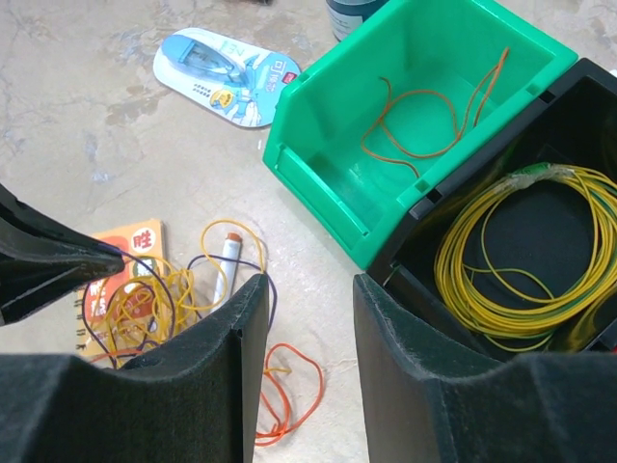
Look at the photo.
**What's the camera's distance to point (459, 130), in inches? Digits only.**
12.9

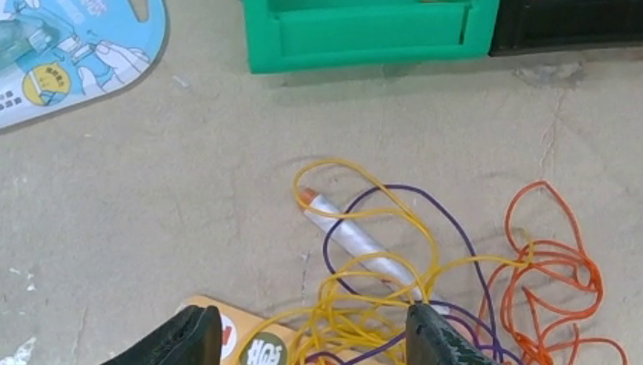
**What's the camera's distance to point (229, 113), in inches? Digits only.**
12.5

